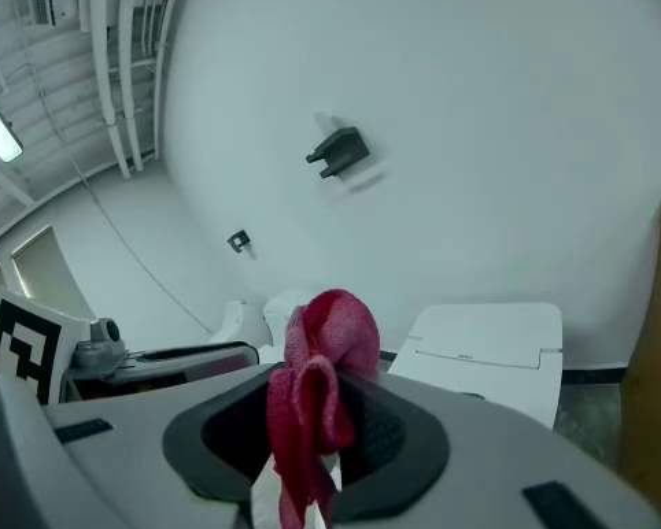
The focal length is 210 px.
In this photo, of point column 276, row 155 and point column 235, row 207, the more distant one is point column 235, row 207.
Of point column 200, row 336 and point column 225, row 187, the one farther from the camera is point column 200, row 336.
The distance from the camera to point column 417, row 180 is 0.56 metres.
